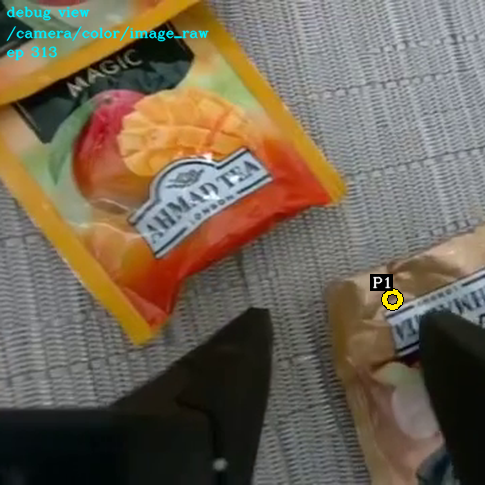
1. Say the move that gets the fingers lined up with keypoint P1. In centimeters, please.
1.2 cm right, 0.4 cm up
